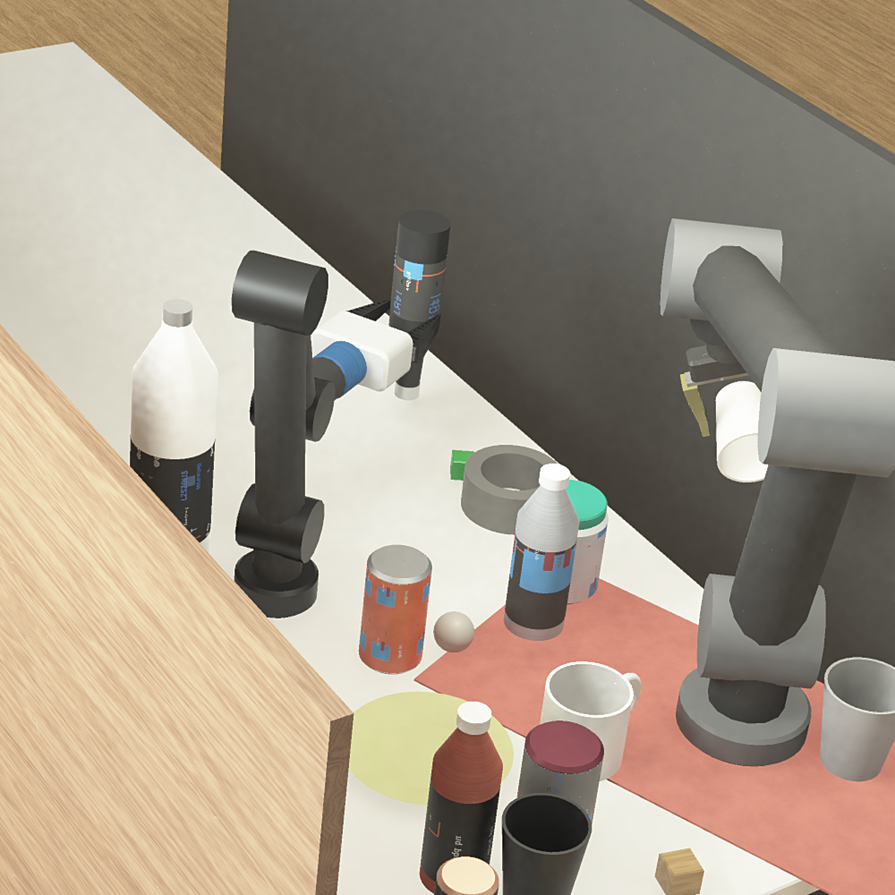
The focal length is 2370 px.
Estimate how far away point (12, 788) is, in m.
2.36
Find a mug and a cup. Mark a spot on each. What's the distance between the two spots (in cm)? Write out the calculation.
Mug: pixel (593, 704), depth ~ 235.8 cm
Cup: pixel (857, 718), depth ~ 229.5 cm
Gap across the image ~ 25.2 cm
Depth gap = 235.8 - 229.5 = 6.3 cm
Straight-line distance = sqrt(gap across the image**2 + depth gap**2) = sqrt(25.2**2 + 6.3**2) = 26.0 cm
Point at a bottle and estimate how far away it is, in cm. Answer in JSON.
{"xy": [418, 283], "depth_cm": 273.9}
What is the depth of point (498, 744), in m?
2.33
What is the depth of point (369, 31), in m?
3.46
